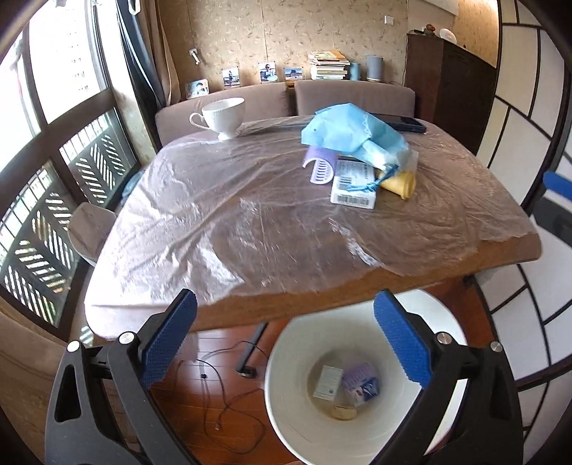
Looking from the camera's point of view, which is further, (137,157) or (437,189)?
(137,157)

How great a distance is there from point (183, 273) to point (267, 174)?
17.2 centimetres

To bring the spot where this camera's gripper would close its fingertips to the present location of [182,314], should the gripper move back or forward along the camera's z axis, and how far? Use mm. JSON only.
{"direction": "back", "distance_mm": 39}

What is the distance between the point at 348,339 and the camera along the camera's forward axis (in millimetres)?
360

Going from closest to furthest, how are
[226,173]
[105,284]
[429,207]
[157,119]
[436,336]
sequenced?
[436,336]
[105,284]
[429,207]
[226,173]
[157,119]

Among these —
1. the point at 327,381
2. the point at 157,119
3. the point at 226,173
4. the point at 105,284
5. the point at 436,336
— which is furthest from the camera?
the point at 157,119

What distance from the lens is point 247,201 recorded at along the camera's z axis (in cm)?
25.6

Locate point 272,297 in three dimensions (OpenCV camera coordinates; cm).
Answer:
(-0.9, 5.3, 17.5)

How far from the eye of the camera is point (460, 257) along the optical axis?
178mm

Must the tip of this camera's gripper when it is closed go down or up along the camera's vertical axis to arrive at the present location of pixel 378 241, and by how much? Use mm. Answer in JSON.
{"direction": "up", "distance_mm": 26}

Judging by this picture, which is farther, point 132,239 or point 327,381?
point 327,381

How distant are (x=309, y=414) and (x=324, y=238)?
303mm

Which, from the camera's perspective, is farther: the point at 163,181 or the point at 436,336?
the point at 163,181

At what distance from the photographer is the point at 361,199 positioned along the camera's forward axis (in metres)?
0.226

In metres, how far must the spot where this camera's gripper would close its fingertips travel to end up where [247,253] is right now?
0.084

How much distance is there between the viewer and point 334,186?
0.239 m

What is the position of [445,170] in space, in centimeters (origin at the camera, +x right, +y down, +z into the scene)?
(26.8, -10.3, 28.2)

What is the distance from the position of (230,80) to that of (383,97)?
1100mm

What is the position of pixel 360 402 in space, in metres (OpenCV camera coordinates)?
(0.154, 0.341, 0.324)

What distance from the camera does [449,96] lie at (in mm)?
1034

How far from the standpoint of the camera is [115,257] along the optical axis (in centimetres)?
21.4

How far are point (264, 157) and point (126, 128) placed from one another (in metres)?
1.449

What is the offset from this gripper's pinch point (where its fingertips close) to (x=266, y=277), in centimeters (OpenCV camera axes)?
(-1.5, 0.4, 5.7)

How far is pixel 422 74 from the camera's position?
110.5 cm

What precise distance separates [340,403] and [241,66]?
1.868 m

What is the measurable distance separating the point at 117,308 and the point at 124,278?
3.7 cm

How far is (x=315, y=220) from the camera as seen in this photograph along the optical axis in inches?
8.97
